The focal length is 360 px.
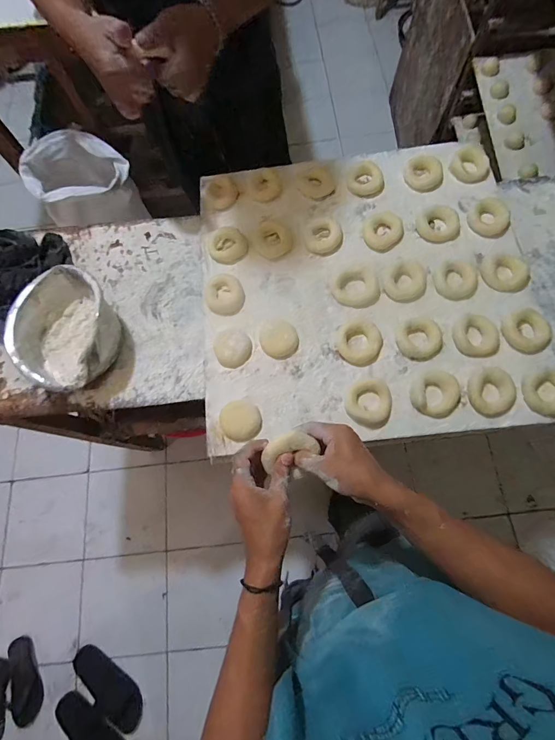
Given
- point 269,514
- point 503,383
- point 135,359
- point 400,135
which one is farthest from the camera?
point 400,135

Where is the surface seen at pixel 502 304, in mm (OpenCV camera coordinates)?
(380, -111, 608)

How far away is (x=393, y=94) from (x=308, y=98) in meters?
0.50

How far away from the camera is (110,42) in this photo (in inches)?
19.71

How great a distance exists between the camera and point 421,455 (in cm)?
129.4

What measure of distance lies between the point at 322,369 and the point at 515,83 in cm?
112.3

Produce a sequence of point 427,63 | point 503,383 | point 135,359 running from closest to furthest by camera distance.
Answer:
point 503,383 → point 135,359 → point 427,63

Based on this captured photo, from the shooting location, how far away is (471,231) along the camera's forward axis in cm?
65.3

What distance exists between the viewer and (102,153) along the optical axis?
4.061 ft

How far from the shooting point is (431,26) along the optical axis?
4.348 ft

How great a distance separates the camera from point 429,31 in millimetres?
1339

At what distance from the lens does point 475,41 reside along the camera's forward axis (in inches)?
43.38

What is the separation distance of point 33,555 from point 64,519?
147 millimetres

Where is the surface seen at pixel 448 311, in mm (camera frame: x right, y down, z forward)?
(287, -98, 605)

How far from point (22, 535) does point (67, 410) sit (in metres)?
0.98

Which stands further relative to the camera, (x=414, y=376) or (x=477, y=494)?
(x=477, y=494)

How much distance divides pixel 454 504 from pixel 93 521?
127.1 cm

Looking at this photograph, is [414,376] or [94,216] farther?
[94,216]

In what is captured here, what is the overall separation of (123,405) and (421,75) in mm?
1719

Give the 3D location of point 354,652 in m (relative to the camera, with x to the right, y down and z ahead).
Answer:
(0.067, 0.245, 0.311)

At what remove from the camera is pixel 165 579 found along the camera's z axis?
48.29 inches

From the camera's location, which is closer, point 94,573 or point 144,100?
point 144,100

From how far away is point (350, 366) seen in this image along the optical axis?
595 mm
